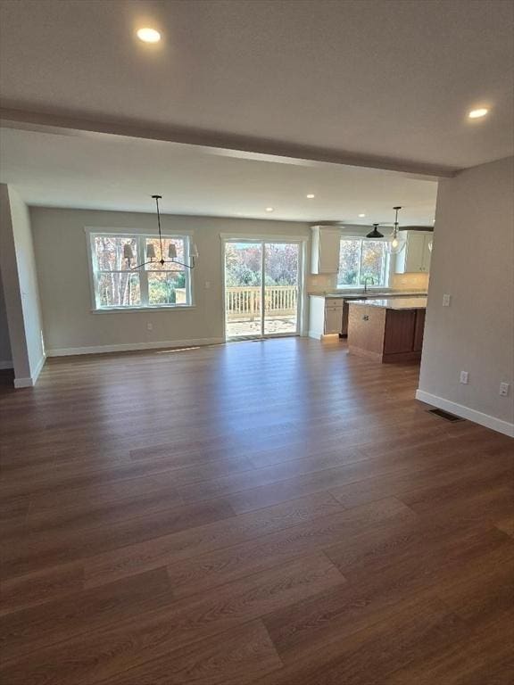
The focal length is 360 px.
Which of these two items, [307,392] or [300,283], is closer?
[307,392]

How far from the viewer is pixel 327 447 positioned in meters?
3.07

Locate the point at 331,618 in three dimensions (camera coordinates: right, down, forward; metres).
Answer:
(0.32, 1.20, 1.58)

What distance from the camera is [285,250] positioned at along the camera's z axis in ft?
25.7

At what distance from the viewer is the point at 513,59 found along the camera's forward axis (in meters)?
1.60

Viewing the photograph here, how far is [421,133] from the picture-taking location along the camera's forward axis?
2480 mm

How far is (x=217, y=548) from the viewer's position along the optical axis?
6.45ft

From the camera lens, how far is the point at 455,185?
139 inches

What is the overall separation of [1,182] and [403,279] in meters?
8.18

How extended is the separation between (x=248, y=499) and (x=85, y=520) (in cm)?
100

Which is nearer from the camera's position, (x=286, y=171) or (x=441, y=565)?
(x=441, y=565)

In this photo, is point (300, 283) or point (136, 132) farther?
point (300, 283)

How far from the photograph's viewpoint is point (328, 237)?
7.60 metres

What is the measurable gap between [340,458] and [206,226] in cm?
537

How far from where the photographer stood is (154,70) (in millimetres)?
1740

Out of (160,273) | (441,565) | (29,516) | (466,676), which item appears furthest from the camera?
(160,273)

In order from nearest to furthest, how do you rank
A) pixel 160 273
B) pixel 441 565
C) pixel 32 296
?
pixel 441 565, pixel 32 296, pixel 160 273

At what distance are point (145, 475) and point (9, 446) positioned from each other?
1353 millimetres

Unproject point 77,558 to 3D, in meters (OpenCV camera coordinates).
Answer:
(-0.94, 1.13, 1.90)

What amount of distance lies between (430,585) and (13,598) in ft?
6.39

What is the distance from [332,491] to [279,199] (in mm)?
3909

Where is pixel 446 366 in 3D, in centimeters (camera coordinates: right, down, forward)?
(201, 25, 385)

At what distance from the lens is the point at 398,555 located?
75.6 inches
